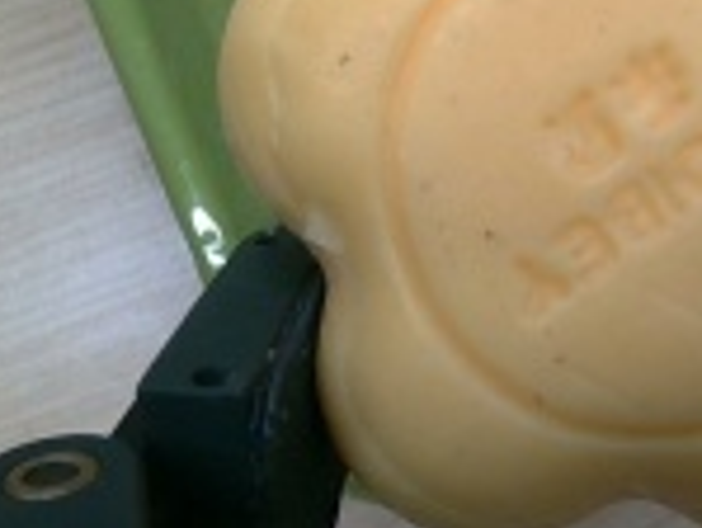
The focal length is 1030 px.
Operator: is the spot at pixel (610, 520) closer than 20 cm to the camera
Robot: Yep
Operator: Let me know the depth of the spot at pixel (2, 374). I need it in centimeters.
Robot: It's roughly 18.6 cm from the lens.
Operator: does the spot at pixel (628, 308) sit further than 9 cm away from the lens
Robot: Nope
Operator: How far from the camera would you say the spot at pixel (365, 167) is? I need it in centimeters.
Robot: Close to 6.1 cm.
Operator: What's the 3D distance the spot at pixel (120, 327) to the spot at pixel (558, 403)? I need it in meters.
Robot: Best guess: 0.131 m.
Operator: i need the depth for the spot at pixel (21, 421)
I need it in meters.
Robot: 0.185 m or so.
